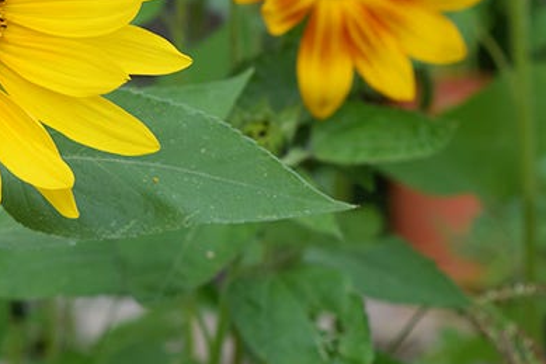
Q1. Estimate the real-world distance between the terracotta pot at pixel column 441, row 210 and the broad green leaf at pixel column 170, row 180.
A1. 112.2 cm

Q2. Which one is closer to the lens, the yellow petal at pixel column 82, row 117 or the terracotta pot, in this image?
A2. The yellow petal

